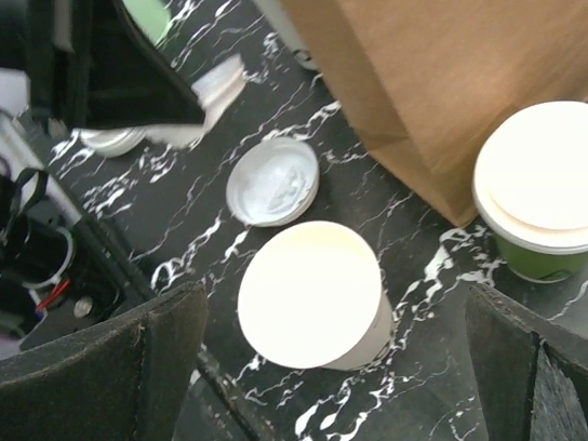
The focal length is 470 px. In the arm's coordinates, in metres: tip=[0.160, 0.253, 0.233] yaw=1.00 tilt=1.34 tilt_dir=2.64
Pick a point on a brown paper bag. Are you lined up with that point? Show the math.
Brown paper bag: at (445, 49)
Spot straight below the gripper: (435, 389)
Gap right in the picture ~ 0.045 m
Gap up in the picture ~ 0.128 m
Picture right, in the arm's axes = (cos(yaw), sin(yaw)) = (cos(1.00), sin(1.00)) = (0.540, 0.841)
Picture up, in the arm's axes = (-sin(yaw), cos(yaw)) = (-0.841, 0.540)
Move = gap right * picture right + gap up * picture up = 0.045 * (0.540, 0.841) + 0.128 * (-0.841, 0.540) = (-0.083, 0.107) m
Goal = tip + move = (0.160, 0.253) + (-0.083, 0.107) = (0.077, 0.360) m
Length of the move = sqrt((-0.083)**2 + 0.107**2) = 0.135 m
Lined up (within 0.02 m)? 0.135 >= 0.02, so no
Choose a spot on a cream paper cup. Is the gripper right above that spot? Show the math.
Cream paper cup: at (560, 173)
Spot straight below the gripper: (435, 389)
Gap right in the picture ~ 0.093 m
Gap up in the picture ~ 0.090 m
Picture right, in the arm's axes = (cos(yaw), sin(yaw)) = (cos(1.00), sin(1.00)) = (0.540, 0.841)
Picture up, in the arm's axes = (-sin(yaw), cos(yaw)) = (-0.841, 0.540)
Move = gap right * picture right + gap up * picture up = 0.093 * (0.540, 0.841) + 0.090 * (-0.841, 0.540) = (-0.025, 0.127) m
Goal = tip + move = (0.160, 0.253) + (-0.025, 0.127) = (0.135, 0.380) m
Length of the move = sqrt((-0.025)**2 + 0.127**2) = 0.129 m
Lined up (within 0.02 m)? 0.129 >= 0.02, so no
